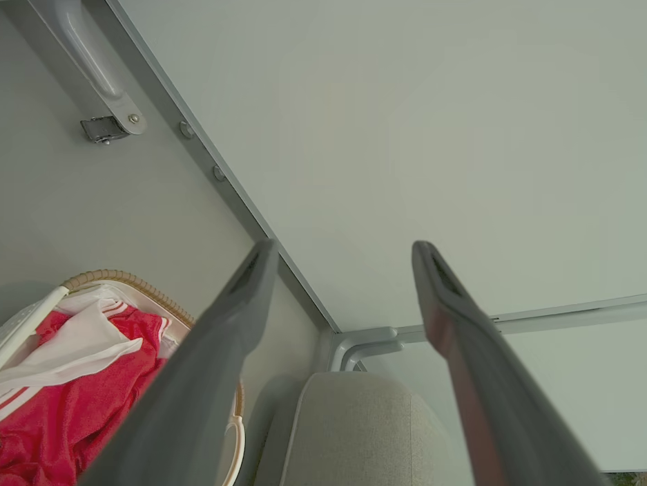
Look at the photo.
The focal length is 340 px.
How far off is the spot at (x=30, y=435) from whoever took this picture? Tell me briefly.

It's about 288 mm away.

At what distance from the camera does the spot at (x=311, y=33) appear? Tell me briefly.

The spot at (x=311, y=33) sits about 489 mm away.

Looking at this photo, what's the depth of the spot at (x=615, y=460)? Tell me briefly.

Maybe 1178 mm.

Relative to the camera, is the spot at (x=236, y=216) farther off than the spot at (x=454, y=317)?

yes

